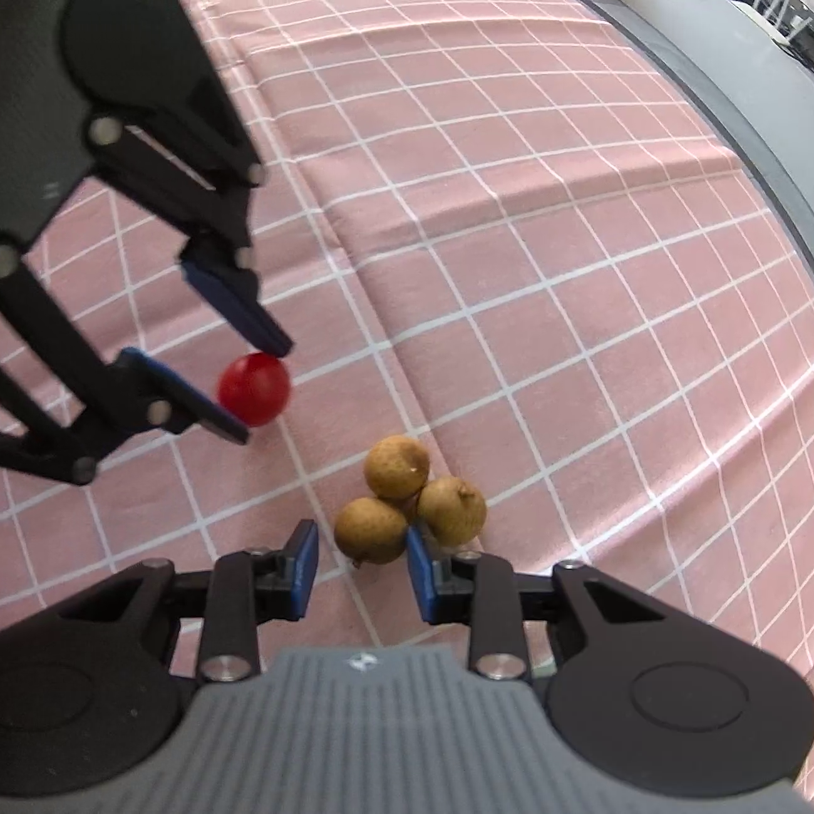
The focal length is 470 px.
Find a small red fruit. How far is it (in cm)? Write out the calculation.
Location: (254, 386)
Edge pixels: (228, 366), (284, 408)
Size in pixels = √((284 − 228)² + (408 − 366)²) = 70 px
Real size ≈ 2.6 cm
Distance from the camera = focal length × real size ÷ size in pixels = 470 × 2.6 ÷ 70 = 17.5 cm
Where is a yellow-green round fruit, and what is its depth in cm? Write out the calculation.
Location: (397, 464)
Edge pixels: (364, 467), (429, 467)
Size in pixels = 429 − 364 = 65 px
Real size ≈ 2.4 cm
Distance from the camera = focal length × real size ÷ size in pixels = 470 × 2.4 ÷ 65 = 17.4 cm
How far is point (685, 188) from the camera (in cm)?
23.0
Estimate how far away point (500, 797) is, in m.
0.03
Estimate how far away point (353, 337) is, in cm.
19.8
